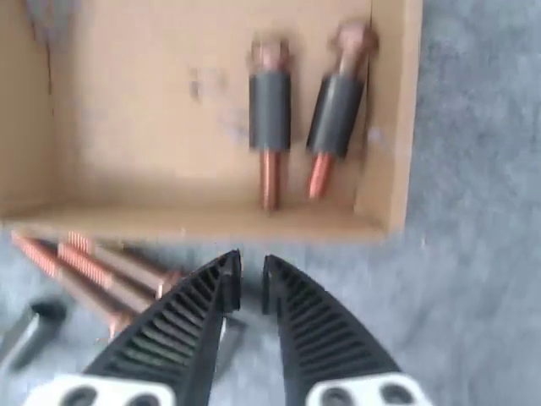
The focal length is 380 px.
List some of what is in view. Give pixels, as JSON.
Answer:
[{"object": "box", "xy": [128, 222]}]

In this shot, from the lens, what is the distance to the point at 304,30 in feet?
0.57

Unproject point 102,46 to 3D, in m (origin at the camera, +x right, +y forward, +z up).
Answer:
(-0.077, 0.181, 0.073)

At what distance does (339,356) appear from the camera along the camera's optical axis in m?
0.09

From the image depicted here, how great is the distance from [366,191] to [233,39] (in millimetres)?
92

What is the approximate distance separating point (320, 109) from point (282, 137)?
2.1 cm

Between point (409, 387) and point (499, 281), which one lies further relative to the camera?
point (499, 281)

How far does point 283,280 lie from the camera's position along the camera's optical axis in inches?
4.56

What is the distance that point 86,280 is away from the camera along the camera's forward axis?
0.20m

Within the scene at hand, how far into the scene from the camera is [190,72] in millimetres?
180

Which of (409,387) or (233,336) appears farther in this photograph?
(233,336)

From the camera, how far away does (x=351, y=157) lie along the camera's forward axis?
18.1 cm

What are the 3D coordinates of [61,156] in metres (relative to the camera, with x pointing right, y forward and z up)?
(-0.102, 0.191, 0.021)

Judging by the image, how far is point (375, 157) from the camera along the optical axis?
0.16 meters

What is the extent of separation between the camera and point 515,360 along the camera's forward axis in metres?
0.19

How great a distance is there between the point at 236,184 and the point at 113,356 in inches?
4.43

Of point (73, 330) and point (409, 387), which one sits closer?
point (409, 387)

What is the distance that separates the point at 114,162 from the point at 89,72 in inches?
1.73
